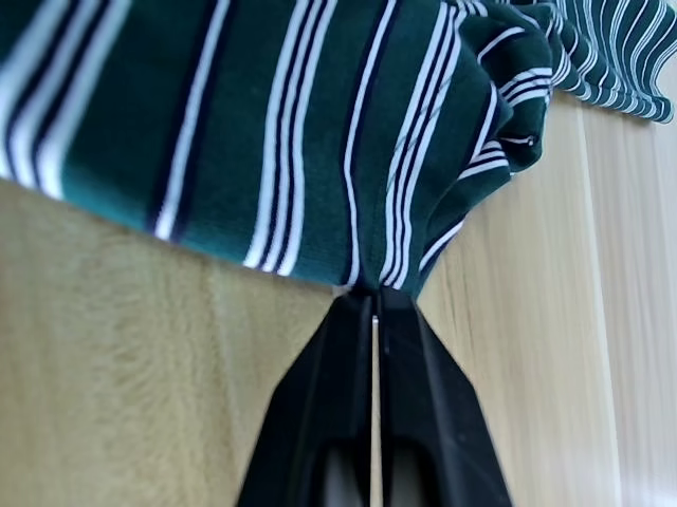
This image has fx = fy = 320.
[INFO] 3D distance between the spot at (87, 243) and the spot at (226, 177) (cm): 4.2
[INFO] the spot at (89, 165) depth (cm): 7.8
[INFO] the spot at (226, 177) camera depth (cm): 8.7
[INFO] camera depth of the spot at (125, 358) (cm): 8.7
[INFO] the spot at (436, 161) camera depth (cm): 12.1
